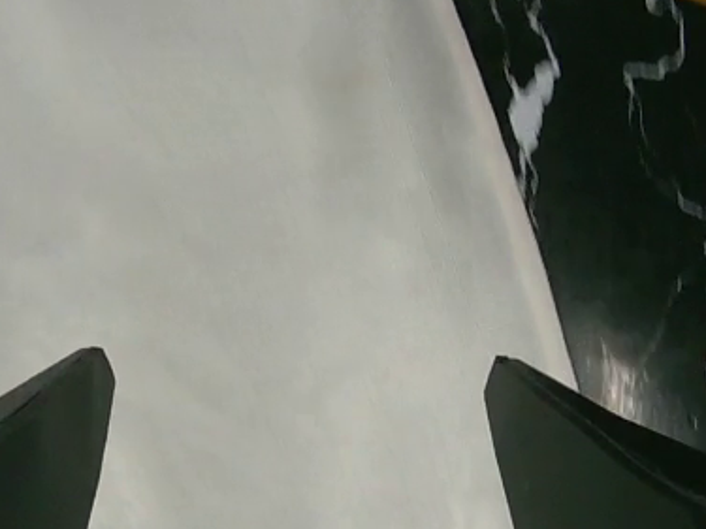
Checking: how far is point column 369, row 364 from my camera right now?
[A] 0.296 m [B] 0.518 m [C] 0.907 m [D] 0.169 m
[A] 0.296 m
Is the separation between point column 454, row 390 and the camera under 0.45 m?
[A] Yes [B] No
[A] Yes
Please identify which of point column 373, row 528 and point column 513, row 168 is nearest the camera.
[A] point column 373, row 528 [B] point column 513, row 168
[B] point column 513, row 168
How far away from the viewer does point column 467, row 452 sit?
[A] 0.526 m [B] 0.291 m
[B] 0.291 m
